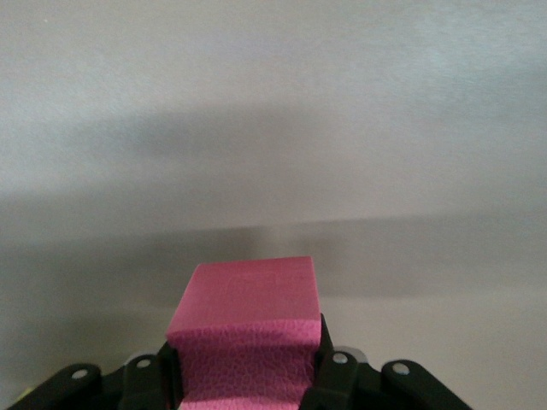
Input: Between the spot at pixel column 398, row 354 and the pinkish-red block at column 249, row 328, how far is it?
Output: 7.9 inches or so.
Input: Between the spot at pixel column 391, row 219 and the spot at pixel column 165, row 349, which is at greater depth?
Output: It's the spot at pixel column 391, row 219.
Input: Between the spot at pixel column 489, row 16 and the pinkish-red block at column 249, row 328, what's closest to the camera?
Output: Closer: the pinkish-red block at column 249, row 328
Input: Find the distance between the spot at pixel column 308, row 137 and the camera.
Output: 8.7 inches.
